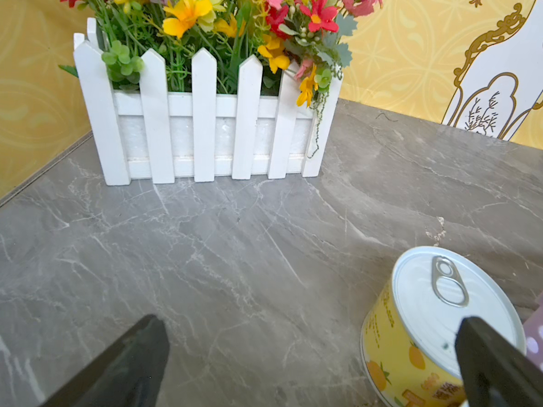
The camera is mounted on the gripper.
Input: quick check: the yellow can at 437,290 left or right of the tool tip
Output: right
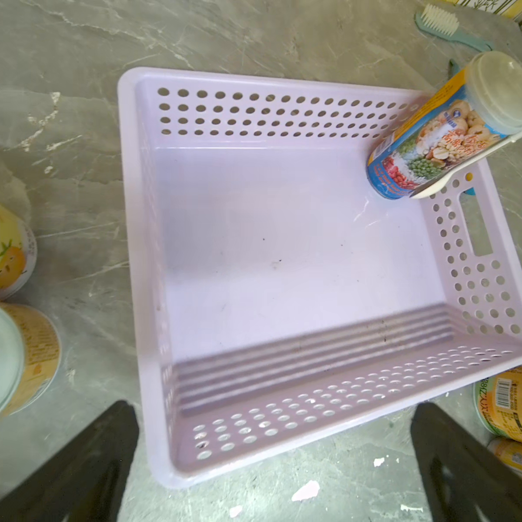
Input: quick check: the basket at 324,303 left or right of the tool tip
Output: right
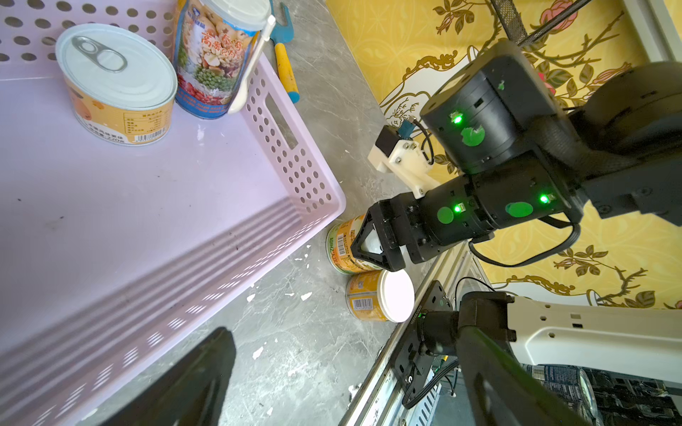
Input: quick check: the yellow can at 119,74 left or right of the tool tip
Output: left
